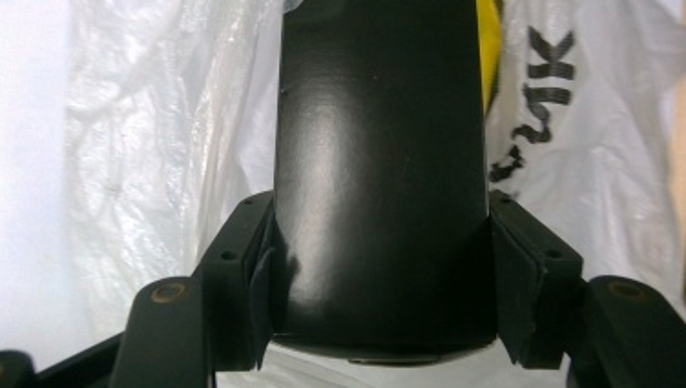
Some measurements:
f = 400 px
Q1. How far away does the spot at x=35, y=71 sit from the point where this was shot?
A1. 20.5 centimetres

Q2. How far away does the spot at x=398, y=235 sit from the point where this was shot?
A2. 8.7 centimetres

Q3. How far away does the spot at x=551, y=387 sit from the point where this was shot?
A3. 18.6 centimetres

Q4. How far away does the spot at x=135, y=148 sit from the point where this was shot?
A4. 19.8 centimetres

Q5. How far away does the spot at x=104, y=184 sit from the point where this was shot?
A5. 19.6 centimetres

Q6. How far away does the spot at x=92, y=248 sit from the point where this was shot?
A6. 19.4 centimetres

